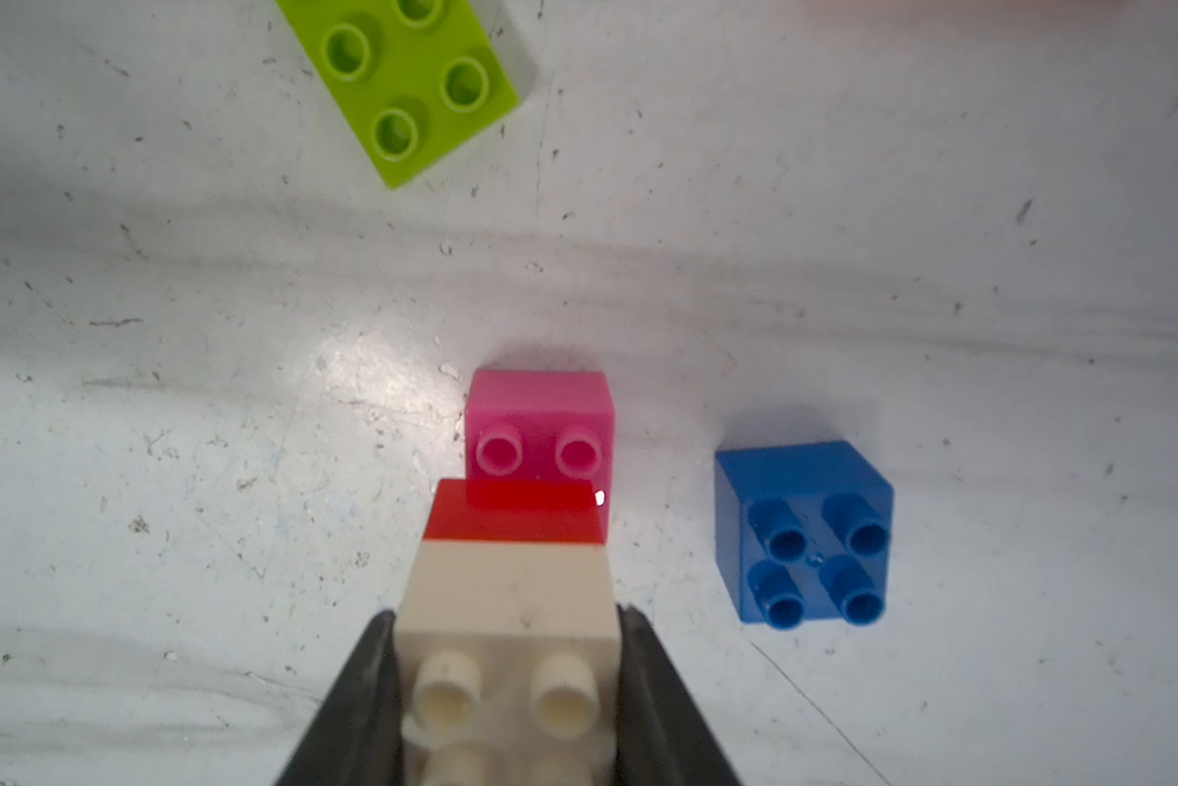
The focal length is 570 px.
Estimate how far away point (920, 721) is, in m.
0.157
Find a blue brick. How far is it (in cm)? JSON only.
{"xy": [805, 529], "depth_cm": 12.0}
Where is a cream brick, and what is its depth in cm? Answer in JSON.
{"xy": [509, 591], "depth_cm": 8.6}
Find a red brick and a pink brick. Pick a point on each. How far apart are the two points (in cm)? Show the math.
Red brick: at (514, 511), depth ≈ 10.6 cm
Pink brick: at (541, 420), depth ≈ 11.7 cm
Gap across the image ≈ 1.5 cm
Depth gap = 11.7 − 10.6 = 1.1 cm
Distance = √(gap across the image² + depth gap²) = √(1.5² + 1.1²) = 1.9 cm
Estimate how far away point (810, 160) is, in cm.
12.0
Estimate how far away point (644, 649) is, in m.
0.083
